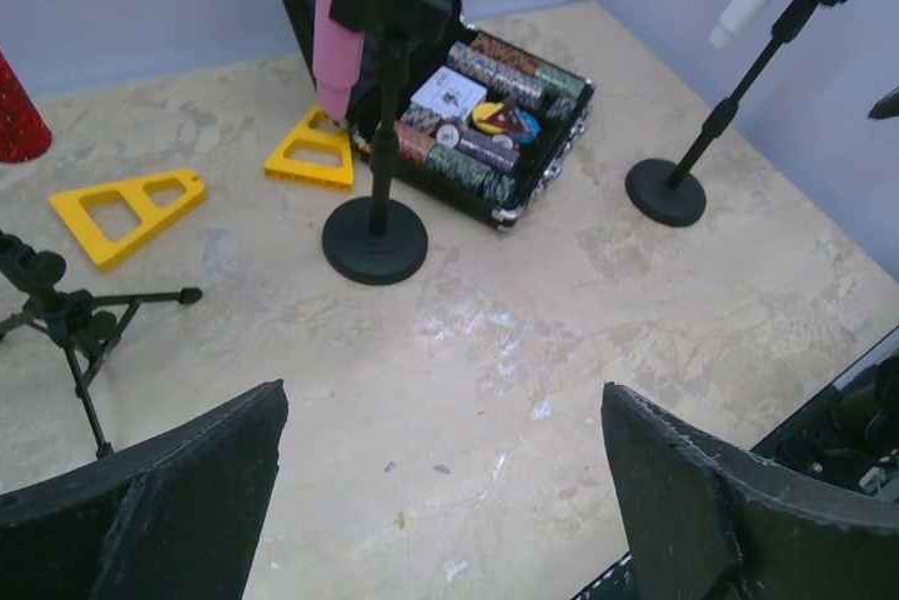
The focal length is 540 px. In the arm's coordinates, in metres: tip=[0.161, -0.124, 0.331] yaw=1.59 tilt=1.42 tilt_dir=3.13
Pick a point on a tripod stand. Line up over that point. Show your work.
Tripod stand: at (84, 330)
Going straight down, the gripper lands at: (379, 560)
Gap right in the picture ≈ -0.230 m
Gap up in the picture ≈ 0.136 m
Picture right, in the arm's axes = (cos(yaw), sin(yaw)) = (cos(1.59), sin(1.59)) = (-0.019, 1.000)
Picture up, in the arm's axes = (-sin(yaw), cos(yaw)) = (-1.000, -0.019)
Move = gap right · picture right + gap up · picture up = -0.230 · (-0.019, 1.000) + 0.136 · (-1.000, -0.019) = (-0.132, -0.233) m
Goal = tip + move = (0.161, -0.124) + (-0.132, -0.233) = (0.029, -0.357) m
Distance to move = √((-0.132)² + (-0.233)²) = 0.268 m
Lined up before moving (within 0.02 m)? 0.268 ≥ 0.02, so no
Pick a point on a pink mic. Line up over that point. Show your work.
Pink mic: at (337, 43)
Going straight down, the gripper lands at: (379, 560)
Gap right in the picture ≈ -0.065 m
Gap up in the picture ≈ 0.273 m
Picture right, in the arm's axes = (cos(yaw), sin(yaw)) = (cos(1.59), sin(1.59)) = (-0.019, 1.000)
Picture up, in the arm's axes = (-sin(yaw), cos(yaw)) = (-1.000, -0.019)
Move = gap right · picture right + gap up · picture up = -0.065 · (-0.019, 1.000) + 0.273 · (-1.000, -0.019) = (-0.272, -0.070) m
Goal = tip + move = (0.161, -0.124) + (-0.272, -0.070) = (-0.111, -0.194) m
Distance to move = √((-0.272)² + (-0.070)²) = 0.281 m
Lined up before moving (within 0.02 m)? 0.281 ≥ 0.02, so no
